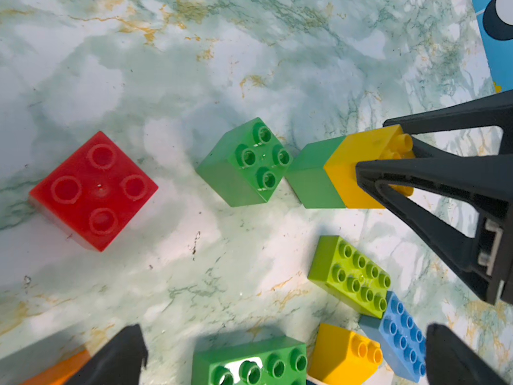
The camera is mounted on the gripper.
The end effector points straight at the red brick at (95, 190) after shifting 0.07 metres to the left and 0.02 metres up.
The distance from the camera to the red brick at (95, 190) comes out to 0.12 metres.
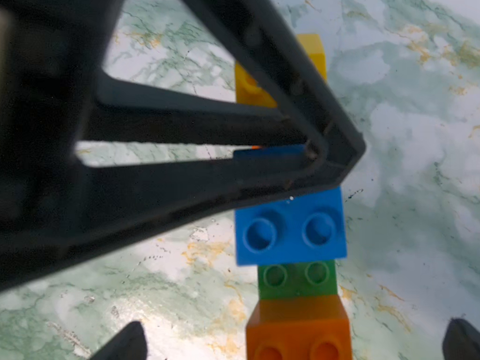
The end effector points straight at the brick stick at (291, 229) after shifting 0.00 metres to the right and 0.03 metres up.
The distance from the camera to the brick stick at (291, 229) comes out to 0.09 metres.
